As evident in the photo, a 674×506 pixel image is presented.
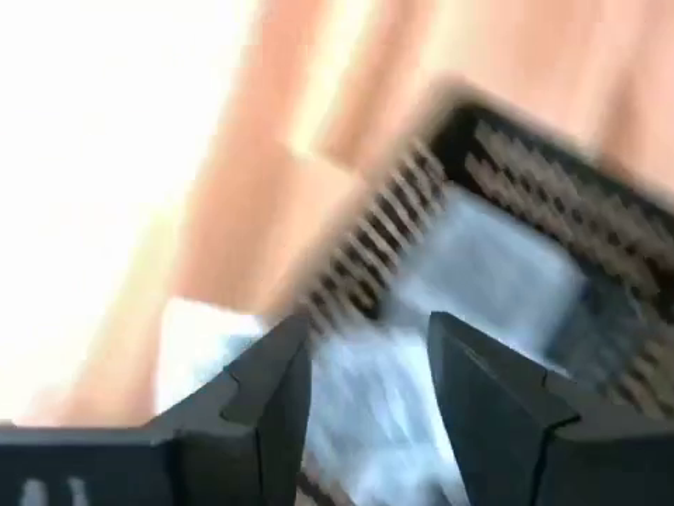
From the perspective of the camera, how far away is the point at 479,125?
0.520 feet

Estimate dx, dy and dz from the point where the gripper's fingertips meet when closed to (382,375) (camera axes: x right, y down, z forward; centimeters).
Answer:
(0.7, 2.5, 5.7)

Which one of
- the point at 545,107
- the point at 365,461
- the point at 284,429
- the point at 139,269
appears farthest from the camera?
the point at 139,269

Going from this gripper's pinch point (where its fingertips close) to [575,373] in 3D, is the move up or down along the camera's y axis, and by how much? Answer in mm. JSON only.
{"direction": "down", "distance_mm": 24}

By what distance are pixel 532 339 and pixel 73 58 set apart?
278mm

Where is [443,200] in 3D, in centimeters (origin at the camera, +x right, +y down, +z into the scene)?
(4.2, -2.1, 18.1)

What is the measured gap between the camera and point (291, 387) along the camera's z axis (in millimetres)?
76

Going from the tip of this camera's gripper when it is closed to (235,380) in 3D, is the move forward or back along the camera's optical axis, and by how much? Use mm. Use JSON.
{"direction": "back", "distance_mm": 40}

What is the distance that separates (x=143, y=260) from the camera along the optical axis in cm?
22.8

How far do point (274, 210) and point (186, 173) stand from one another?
5.2 cm

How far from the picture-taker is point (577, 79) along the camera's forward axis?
19.6 centimetres

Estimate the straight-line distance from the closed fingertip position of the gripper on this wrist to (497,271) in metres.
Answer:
0.09

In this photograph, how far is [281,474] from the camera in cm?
7.2

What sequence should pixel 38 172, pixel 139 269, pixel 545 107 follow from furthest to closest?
pixel 38 172 → pixel 139 269 → pixel 545 107

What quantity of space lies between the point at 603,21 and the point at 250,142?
0.546ft

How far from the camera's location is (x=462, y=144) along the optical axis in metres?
0.17

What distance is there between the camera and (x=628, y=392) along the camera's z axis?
14.7cm

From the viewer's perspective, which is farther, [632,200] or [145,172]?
[145,172]

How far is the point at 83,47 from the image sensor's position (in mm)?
255

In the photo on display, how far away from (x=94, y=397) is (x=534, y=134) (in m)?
0.23

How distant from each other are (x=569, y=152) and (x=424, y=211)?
56 millimetres

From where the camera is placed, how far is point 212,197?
225 millimetres

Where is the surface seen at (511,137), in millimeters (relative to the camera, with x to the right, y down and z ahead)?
(59, -39, 155)

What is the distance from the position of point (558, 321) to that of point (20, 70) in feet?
1.02

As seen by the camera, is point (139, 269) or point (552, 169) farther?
point (139, 269)

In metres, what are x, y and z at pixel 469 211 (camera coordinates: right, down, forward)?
(0.052, -0.016, 0.180)
